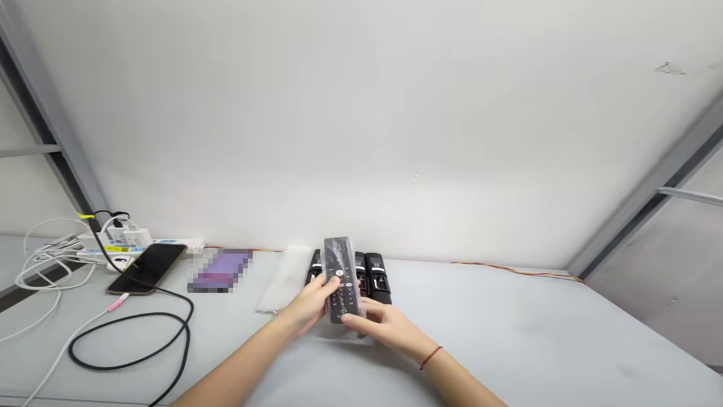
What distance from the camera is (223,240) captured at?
0.593m

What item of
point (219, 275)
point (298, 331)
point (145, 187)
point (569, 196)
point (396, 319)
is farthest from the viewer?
point (569, 196)

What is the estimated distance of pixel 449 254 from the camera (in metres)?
0.659

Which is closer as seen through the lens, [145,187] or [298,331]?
[298,331]

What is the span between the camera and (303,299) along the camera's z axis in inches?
13.07

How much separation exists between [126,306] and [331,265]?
0.361 meters

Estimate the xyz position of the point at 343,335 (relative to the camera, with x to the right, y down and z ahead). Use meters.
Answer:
(-0.029, 0.272, 0.377)

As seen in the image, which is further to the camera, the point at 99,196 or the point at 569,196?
the point at 569,196

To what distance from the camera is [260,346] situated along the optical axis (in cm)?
27.2

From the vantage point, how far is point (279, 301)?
0.430 metres

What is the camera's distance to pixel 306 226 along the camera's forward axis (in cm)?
59.1

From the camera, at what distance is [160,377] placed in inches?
10.41

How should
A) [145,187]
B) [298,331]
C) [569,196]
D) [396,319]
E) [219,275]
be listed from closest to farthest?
[298,331] < [396,319] < [219,275] < [145,187] < [569,196]

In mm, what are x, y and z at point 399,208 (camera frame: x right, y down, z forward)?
(87, 17, 621)

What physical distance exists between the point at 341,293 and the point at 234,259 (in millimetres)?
292

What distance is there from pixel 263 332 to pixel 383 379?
0.193 metres

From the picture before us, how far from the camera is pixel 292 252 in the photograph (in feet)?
1.871

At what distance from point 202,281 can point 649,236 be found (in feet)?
3.223

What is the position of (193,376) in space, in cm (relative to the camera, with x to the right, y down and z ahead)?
(-20.8, 28.2, 27.1)

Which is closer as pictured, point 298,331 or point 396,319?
point 298,331

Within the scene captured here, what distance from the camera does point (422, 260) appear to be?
0.665 metres

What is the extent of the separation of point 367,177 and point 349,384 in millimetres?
493

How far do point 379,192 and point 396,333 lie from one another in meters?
0.390
